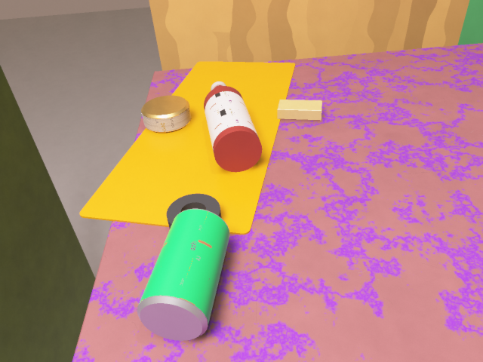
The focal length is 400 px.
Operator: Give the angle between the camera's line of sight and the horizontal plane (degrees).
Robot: 37
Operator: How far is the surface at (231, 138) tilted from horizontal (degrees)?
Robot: 90
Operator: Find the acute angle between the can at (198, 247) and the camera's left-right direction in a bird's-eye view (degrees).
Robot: 81
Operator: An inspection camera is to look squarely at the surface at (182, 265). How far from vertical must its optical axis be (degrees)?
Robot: 9
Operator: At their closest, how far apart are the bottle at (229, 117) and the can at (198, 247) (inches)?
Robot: 5.5
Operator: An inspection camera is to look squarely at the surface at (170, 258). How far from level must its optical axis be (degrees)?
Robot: 72
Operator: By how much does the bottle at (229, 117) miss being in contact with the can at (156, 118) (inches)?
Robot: 1.2
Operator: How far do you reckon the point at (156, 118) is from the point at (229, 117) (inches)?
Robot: 6.2
